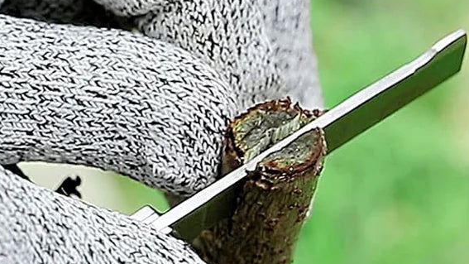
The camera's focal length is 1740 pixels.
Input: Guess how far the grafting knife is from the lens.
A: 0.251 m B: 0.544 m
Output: A
